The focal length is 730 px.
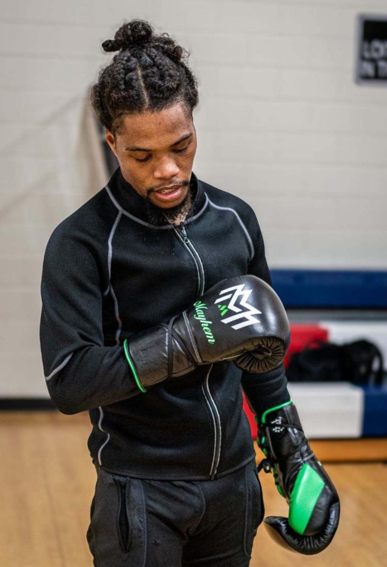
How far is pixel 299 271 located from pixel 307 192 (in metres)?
0.50

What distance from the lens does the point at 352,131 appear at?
4.26m

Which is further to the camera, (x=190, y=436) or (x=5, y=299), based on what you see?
(x=5, y=299)

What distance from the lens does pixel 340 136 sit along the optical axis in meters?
4.26

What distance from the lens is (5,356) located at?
4266 mm

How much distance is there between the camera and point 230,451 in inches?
54.2

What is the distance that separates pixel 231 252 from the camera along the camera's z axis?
1.38 meters

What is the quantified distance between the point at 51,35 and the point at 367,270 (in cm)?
218

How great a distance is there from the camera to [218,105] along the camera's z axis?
414cm

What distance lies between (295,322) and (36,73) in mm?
1975

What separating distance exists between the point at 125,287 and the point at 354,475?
2.47 meters

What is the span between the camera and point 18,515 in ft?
9.63

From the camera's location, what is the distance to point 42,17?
3.96m

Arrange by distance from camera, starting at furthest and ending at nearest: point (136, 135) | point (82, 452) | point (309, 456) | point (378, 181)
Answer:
point (378, 181) → point (82, 452) → point (309, 456) → point (136, 135)

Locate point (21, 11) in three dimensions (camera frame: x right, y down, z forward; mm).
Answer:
(-922, -1462, 3939)

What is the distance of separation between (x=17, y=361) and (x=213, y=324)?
3.22m

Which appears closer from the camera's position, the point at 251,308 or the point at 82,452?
the point at 251,308

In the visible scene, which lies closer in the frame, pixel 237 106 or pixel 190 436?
pixel 190 436

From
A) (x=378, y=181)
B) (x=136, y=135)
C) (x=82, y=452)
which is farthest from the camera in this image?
(x=378, y=181)

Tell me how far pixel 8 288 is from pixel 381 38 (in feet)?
8.43

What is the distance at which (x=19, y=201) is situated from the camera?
4121 mm

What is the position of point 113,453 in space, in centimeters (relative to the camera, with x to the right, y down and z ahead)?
(-15, 31, 134)

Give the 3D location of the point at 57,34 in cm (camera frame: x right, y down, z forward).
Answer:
(-74, -136, 399)
